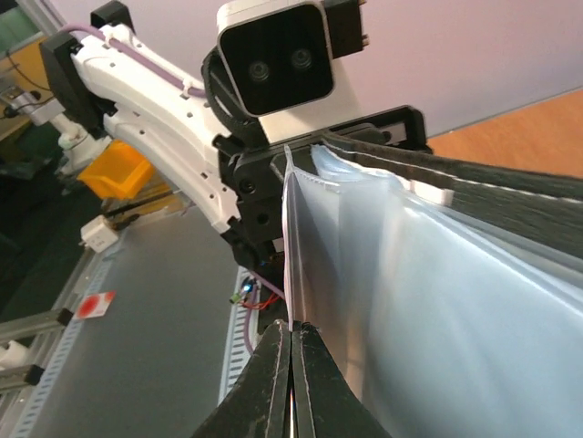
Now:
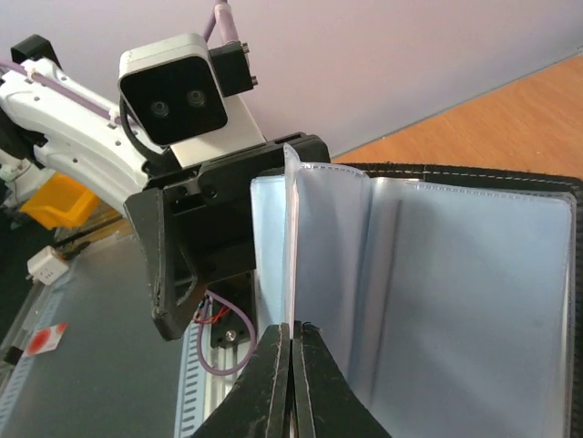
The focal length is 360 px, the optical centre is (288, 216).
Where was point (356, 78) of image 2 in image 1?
[428, 66]
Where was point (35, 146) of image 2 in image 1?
[106, 115]
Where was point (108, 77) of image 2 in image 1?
[173, 50]
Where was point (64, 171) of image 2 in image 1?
[130, 142]
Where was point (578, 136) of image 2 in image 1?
out of view
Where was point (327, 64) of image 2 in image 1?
[399, 48]
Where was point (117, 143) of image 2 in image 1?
[189, 115]
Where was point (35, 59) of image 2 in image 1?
[113, 25]
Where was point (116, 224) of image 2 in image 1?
[165, 199]
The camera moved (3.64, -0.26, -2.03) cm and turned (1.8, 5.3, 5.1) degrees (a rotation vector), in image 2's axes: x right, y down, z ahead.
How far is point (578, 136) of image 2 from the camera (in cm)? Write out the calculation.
In image 1: out of view, so can't triangulate
Depth by eye ≈ 50.8 cm
